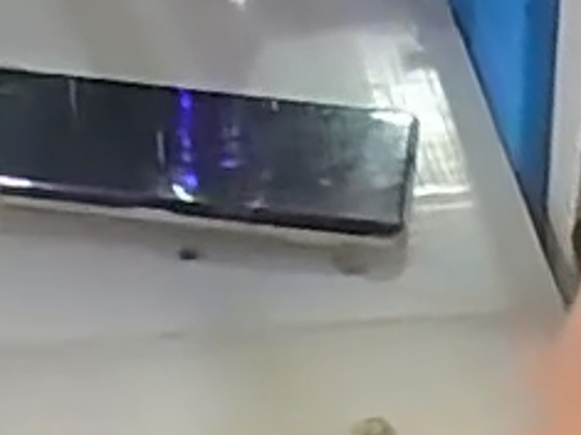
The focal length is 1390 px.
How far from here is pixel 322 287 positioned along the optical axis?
464mm

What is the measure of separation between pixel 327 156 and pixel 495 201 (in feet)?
0.201

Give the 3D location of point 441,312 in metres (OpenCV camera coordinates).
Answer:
(0.050, 0.031, 0.456)

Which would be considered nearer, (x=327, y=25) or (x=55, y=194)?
(x=55, y=194)

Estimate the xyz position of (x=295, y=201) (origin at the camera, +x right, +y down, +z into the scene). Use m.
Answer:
(0.002, -0.005, 0.480)

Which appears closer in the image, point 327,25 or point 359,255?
point 359,255

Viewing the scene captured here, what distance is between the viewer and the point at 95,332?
0.454 metres

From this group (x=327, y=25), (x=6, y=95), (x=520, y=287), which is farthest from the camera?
(x=327, y=25)

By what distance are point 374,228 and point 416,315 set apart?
0.036 m

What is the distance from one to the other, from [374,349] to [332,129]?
0.325 feet

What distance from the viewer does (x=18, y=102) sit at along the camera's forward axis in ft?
1.708

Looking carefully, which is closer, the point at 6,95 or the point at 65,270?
the point at 65,270

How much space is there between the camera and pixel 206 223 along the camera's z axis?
47.8cm

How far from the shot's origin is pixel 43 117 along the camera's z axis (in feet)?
1.678

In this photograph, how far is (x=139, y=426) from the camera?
1.371 ft

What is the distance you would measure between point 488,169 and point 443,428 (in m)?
0.133

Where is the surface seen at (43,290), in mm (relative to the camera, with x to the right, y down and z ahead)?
(-82, 24, 466)

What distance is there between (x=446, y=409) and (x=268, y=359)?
61 millimetres

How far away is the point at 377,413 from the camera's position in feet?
1.366

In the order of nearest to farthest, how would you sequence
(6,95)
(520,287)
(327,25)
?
(520,287) → (6,95) → (327,25)

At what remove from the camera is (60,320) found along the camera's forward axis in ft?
1.502

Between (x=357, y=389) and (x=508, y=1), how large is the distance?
0.799 feet

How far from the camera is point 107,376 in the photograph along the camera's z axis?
0.436m
